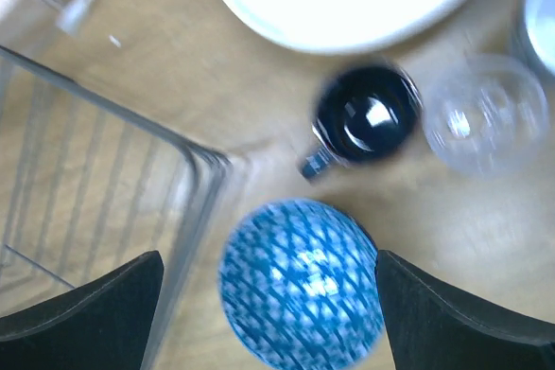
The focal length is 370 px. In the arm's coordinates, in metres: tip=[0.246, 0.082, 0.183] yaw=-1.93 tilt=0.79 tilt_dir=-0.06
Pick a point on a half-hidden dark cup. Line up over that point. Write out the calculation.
Half-hidden dark cup: pixel (369, 110)
Going straight down, the gripper lands at: (313, 225)
Error right in the image ≈ 0.033 m
Error up in the image ≈ 0.072 m
Image right, in the arm's axes = (cos(yaw), sin(yaw)) = (cos(-1.93), sin(-1.93)) = (-0.352, -0.936)
Image up, in the arm's axes = (-sin(yaw), cos(yaw)) = (0.936, -0.352)
Move = error right · image right + error up · image up = 0.033 · (-0.352, -0.936) + 0.072 · (0.936, -0.352) = (0.056, -0.056) m
Target = tip + move = (0.246, 0.082) + (0.056, -0.056) = (0.302, 0.026) m
Distance to move = √(0.056² + (-0.056)²) = 0.079 m
Lined up to begin with (within 0.02 m)? 0.079 ≥ 0.02, so no
